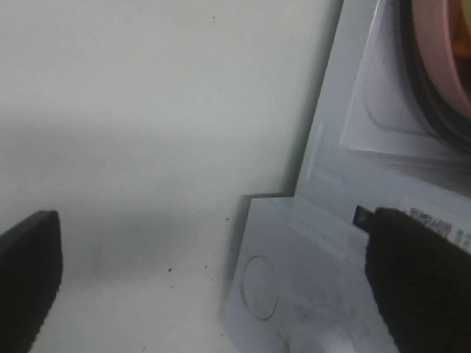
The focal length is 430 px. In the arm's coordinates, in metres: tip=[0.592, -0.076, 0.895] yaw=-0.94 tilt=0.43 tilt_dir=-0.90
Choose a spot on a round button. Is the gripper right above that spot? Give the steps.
Round button: pixel (259, 279)
Where the gripper would land: (103, 103)
Gap right in the image ≈ 0.080 m
Gap up in the image ≈ -0.111 m
Image right, in the arm's axes = (cos(yaw), sin(yaw)) = (cos(-0.94), sin(-0.94)) = (0.590, -0.808)
Image up, in the arm's axes = (-sin(yaw), cos(yaw)) = (0.808, 0.590)
Move = gap right * image right + gap up * image up = 0.080 * (0.590, -0.808) + (-0.111) * (0.808, 0.590) = (-0.042, -0.130) m
New position = tip + move = (0.592, -0.076) + (-0.042, -0.130) = (0.550, -0.206) m
Length of the move = sqrt((-0.042)^2 + (-0.130)^2) = 0.137 m
Lined up (within 0.02 m)? 0.137 >= 0.02, so no
